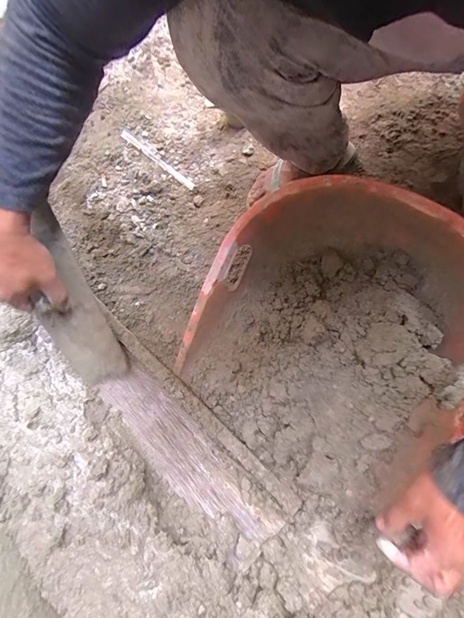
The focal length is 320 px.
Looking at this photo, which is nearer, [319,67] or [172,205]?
[319,67]

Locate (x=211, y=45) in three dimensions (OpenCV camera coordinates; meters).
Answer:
(-0.017, -0.214, 0.258)

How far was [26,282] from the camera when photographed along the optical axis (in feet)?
1.307

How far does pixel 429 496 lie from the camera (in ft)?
1.094

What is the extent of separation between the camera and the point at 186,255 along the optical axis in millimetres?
633

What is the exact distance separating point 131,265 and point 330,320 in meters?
0.387

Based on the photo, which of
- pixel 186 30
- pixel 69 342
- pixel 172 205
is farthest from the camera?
pixel 172 205

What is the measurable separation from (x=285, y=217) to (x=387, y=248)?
0.586 feet

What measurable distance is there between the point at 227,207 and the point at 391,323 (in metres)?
0.384

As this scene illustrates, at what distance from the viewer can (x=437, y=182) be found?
610 millimetres

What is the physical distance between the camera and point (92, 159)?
706 mm

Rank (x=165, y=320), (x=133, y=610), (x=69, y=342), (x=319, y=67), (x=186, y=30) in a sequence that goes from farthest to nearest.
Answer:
(x=165, y=320) → (x=69, y=342) → (x=133, y=610) → (x=319, y=67) → (x=186, y=30)

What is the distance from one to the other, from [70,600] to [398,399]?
53.5 centimetres

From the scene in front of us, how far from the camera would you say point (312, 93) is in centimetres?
32.8

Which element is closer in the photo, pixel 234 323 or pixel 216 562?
pixel 216 562

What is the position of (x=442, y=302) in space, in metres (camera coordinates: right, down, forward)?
(0.328, -0.010, 0.494)

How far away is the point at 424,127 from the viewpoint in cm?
65.2

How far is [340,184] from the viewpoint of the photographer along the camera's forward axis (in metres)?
0.458

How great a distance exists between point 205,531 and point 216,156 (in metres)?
0.698

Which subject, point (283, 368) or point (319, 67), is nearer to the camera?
point (319, 67)

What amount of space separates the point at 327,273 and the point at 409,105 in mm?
439

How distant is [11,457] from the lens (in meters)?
0.489

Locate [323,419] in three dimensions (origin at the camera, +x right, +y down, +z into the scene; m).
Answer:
(0.145, 0.174, 0.501)
